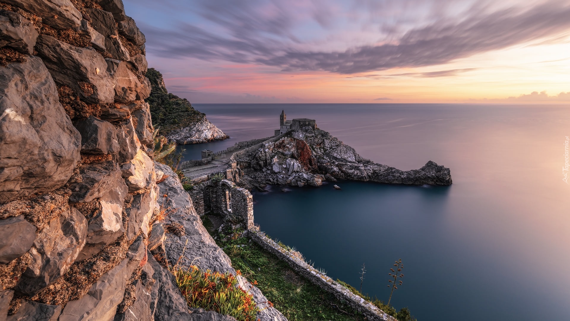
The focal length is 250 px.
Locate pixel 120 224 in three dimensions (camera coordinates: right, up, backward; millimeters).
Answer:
(-1848, -715, -2756)

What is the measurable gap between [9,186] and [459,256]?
29502 millimetres

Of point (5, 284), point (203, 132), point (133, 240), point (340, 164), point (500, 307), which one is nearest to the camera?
point (5, 284)

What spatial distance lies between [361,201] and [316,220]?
8217 millimetres

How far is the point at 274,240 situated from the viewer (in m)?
24.1

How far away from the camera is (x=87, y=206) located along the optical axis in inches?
94.3

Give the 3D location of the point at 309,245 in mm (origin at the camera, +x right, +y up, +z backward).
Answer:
(2406, -8227, -23828)

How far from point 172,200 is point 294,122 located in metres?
40.4

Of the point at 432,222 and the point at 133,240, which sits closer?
the point at 133,240

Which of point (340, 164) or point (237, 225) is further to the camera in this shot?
point (340, 164)

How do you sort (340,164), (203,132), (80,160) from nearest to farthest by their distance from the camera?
1. (80,160)
2. (340,164)
3. (203,132)

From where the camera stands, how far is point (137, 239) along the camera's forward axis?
314 cm

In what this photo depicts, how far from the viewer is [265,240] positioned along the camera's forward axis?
13539 millimetres

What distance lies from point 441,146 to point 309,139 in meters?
42.7

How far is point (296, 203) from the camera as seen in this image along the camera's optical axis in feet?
104

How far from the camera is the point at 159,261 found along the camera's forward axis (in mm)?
4242

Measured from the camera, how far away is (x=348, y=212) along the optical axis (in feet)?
99.7

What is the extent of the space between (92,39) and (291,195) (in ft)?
104

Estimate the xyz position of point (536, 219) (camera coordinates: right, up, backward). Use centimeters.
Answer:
(3097, -729, -3022)

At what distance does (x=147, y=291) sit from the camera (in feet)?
10.7

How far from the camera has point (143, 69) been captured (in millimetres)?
3529

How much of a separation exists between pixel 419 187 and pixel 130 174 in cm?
4138

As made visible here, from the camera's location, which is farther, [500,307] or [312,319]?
[500,307]
